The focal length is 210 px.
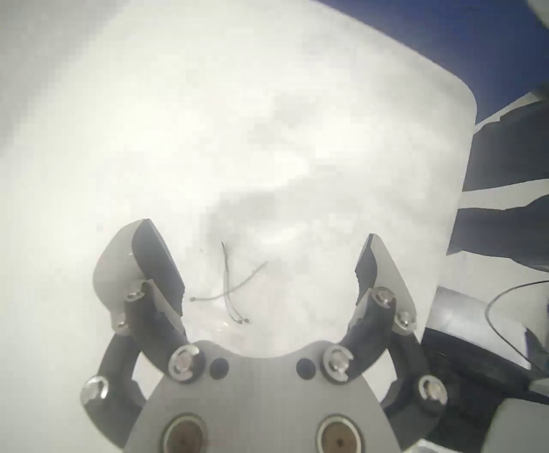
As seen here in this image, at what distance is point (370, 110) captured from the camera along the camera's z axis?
29.7cm

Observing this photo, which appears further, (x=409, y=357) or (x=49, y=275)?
(x=49, y=275)

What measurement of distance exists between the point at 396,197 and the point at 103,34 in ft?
1.617

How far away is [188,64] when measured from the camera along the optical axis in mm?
282

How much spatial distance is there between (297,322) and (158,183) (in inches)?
9.41

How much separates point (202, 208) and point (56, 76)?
294 millimetres

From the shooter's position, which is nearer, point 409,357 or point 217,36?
point 409,357

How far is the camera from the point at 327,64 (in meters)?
0.305

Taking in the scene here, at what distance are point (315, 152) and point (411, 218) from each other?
0.159 metres

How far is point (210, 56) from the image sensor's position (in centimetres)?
28.8

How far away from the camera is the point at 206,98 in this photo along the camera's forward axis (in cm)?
27.7

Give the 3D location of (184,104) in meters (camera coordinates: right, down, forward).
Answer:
(-0.112, -0.165, 0.272)

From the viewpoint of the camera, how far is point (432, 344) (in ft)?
1.851

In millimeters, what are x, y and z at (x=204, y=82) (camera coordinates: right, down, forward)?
(-87, -202, 280)

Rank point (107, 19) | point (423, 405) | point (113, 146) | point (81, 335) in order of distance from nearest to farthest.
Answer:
point (423, 405) < point (81, 335) < point (113, 146) < point (107, 19)

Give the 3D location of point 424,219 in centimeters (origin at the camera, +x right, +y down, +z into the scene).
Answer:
(21.8, -0.9, 27.6)

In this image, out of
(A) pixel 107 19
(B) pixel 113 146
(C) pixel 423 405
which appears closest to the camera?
(C) pixel 423 405

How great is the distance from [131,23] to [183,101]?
16.9 cm

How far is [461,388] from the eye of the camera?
0.534 metres

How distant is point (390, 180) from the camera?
28.1cm

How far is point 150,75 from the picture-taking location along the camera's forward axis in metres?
0.274

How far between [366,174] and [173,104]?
0.279 meters

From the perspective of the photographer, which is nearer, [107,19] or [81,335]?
[81,335]
